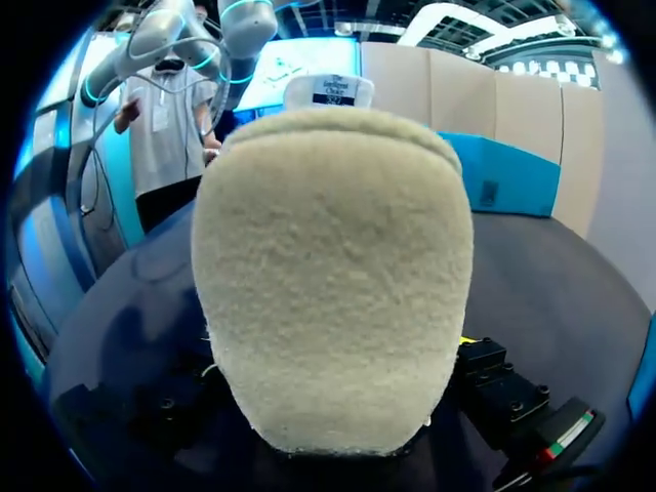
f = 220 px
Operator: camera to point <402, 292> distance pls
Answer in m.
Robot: 0.040 m.
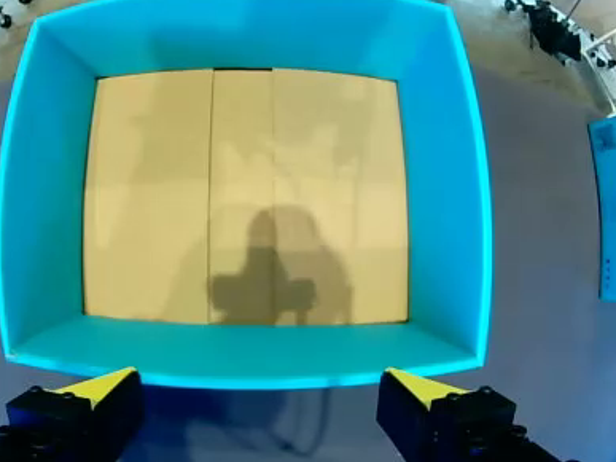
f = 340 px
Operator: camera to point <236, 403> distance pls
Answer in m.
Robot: 0.326 m.
